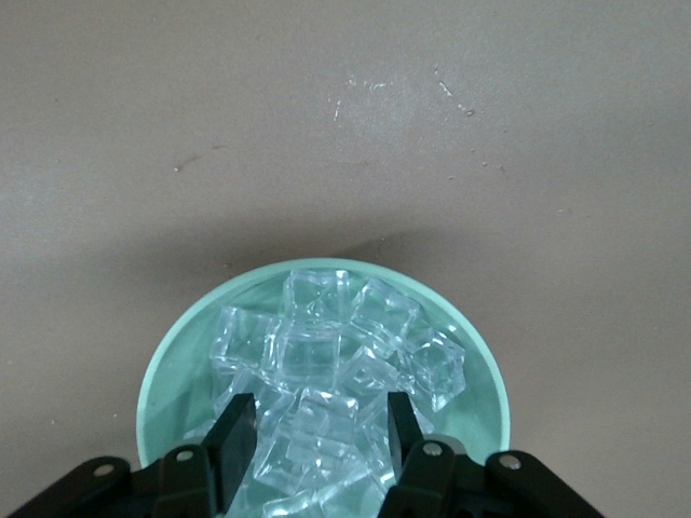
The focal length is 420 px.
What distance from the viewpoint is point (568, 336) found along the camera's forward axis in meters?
0.20

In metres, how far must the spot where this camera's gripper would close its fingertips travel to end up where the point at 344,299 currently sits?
0.05

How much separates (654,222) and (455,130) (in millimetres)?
101

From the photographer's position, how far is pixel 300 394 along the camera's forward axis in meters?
0.17

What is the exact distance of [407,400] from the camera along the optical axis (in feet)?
0.48

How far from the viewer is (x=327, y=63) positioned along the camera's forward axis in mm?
174

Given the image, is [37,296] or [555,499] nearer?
[555,499]

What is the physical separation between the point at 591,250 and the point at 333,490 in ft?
0.51

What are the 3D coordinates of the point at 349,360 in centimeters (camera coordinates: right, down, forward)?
(0.1, 4.1, 17.1)

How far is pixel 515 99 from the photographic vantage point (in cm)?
17.8

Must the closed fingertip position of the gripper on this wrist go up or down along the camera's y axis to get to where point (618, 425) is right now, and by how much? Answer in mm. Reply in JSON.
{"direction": "down", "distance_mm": 22}

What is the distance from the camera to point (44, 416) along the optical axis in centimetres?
20.0

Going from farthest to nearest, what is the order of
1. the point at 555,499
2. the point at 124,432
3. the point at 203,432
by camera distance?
the point at 124,432 → the point at 203,432 → the point at 555,499

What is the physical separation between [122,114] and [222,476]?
0.15 m

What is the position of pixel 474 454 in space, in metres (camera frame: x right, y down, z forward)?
(0.048, 0.074, 0.158)

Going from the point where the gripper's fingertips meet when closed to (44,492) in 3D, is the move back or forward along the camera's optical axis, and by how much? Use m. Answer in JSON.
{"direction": "back", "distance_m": 0.065}

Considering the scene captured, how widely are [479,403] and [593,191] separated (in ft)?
0.35

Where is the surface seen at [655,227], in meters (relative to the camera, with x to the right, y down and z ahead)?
(0.140, -0.015, 0.188)

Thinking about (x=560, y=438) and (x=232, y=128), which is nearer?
(x=232, y=128)

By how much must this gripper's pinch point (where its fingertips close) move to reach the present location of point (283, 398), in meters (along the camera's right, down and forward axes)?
(-0.016, -0.003, 0.008)

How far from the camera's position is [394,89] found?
17.6 centimetres

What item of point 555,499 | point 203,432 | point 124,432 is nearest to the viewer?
point 555,499

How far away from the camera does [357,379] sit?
0.17m

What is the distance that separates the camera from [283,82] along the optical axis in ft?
0.57

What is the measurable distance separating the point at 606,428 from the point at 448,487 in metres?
0.15
